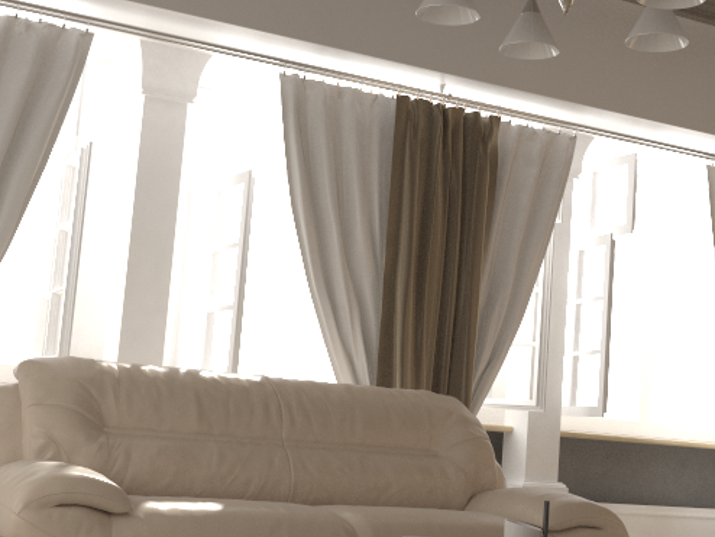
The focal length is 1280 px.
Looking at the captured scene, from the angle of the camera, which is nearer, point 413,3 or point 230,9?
point 230,9

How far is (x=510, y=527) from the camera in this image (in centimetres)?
289

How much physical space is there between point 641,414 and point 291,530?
12.9 ft

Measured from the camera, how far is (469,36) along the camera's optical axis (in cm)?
571

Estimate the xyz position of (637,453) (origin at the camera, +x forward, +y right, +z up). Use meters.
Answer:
(7.13, 1.55, -1.02)

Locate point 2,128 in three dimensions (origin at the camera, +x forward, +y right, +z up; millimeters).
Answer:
(4843, -1348, 533)

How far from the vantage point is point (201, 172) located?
20.0 feet

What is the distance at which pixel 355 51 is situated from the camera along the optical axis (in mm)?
5418

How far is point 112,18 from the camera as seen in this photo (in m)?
5.19

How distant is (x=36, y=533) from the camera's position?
11.3ft

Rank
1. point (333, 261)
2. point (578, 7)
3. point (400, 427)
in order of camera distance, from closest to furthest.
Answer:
point (400, 427)
point (333, 261)
point (578, 7)

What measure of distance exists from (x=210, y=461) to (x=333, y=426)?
53 cm

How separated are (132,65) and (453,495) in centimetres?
236

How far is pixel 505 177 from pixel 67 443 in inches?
105

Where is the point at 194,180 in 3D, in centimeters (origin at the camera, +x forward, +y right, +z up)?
(610, -78, 42)

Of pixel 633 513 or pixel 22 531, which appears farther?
pixel 633 513

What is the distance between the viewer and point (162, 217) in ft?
18.1

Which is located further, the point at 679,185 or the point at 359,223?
the point at 679,185

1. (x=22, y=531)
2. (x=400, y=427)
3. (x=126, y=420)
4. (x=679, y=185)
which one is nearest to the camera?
(x=22, y=531)

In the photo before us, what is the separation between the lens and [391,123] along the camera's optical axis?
5.69 metres

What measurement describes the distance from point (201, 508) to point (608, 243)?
3283mm

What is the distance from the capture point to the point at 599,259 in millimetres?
7255

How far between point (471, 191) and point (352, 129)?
63cm
